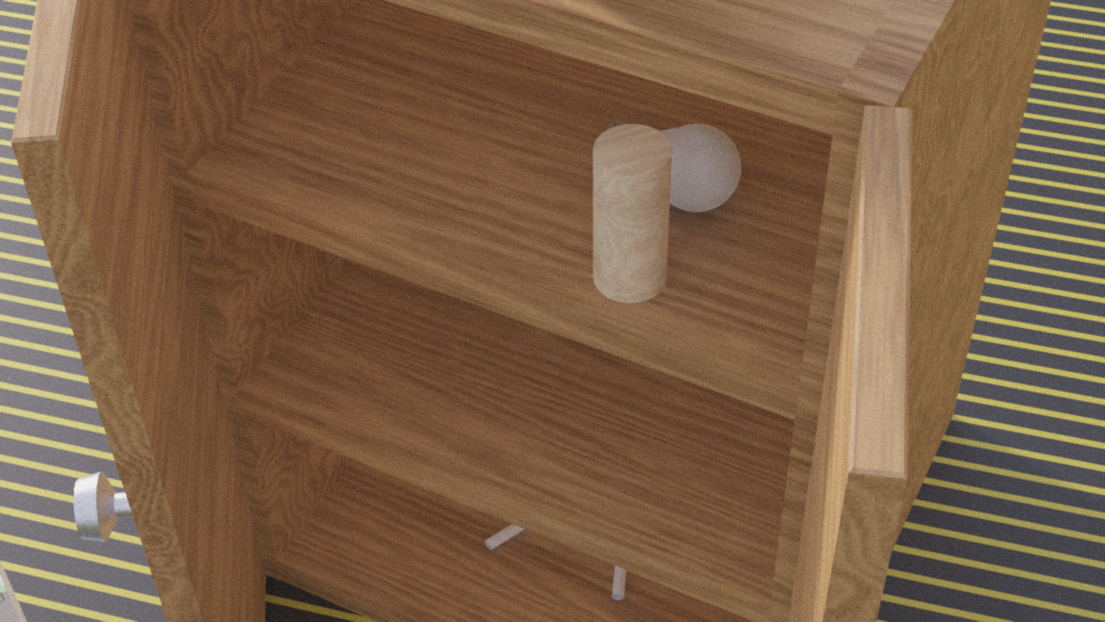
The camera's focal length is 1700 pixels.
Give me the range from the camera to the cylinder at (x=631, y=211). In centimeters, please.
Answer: 60.4 cm
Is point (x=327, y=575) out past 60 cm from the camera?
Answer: yes
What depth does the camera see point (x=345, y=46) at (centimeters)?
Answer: 75.0 cm
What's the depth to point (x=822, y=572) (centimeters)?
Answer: 47.9 cm
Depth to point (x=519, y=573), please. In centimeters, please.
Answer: 88.2 cm
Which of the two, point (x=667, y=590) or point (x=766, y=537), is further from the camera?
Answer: point (x=667, y=590)
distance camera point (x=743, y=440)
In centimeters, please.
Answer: 76.6 cm
